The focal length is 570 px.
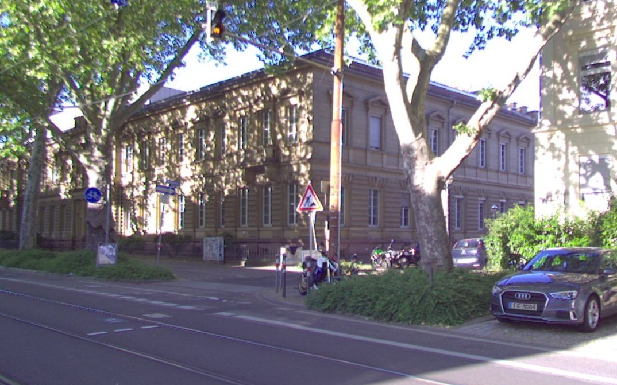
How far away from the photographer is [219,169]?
3687cm

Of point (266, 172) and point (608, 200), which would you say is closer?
point (608, 200)

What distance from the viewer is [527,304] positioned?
9.24 m

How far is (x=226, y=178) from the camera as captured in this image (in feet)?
116

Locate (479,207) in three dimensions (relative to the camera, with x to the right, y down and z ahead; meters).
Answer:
(12.17, 1.01, 39.89)

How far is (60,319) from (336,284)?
17.7 feet

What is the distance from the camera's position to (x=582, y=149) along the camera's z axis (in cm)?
2018

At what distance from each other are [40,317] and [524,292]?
28.8ft

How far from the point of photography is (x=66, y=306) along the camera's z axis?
1301 centimetres

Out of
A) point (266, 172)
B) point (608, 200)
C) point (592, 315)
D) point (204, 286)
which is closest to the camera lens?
point (592, 315)

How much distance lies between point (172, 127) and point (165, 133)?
127 centimetres

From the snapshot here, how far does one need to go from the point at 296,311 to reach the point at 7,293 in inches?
342

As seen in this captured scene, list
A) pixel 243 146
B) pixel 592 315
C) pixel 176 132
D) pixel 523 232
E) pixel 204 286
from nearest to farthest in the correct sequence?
pixel 592 315 < pixel 523 232 < pixel 204 286 < pixel 243 146 < pixel 176 132

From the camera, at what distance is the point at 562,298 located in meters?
9.05

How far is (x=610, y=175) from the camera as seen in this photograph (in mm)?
19490

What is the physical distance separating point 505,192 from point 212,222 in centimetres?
2118

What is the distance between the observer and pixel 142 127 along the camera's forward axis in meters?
44.6

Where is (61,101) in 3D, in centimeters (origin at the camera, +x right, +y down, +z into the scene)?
(-1419, -511, 3488)

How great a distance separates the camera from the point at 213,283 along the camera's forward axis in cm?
2082

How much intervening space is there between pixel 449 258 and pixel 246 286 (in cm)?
868

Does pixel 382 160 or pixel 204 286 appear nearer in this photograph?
pixel 204 286

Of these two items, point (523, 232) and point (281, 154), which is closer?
point (523, 232)

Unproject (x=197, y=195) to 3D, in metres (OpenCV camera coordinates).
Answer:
(-7.23, 0.21, 38.71)
